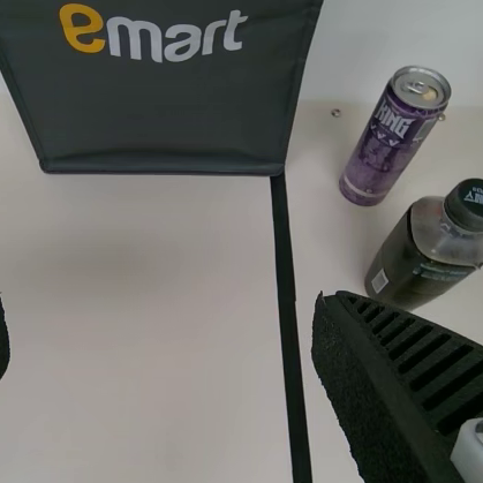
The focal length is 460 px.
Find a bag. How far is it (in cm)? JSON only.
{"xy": [141, 85], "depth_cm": 41.4}
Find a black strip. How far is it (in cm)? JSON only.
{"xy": [281, 233], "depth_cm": 51.6}
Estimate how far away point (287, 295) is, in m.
0.48
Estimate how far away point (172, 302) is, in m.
0.48
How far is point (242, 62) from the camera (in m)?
0.40
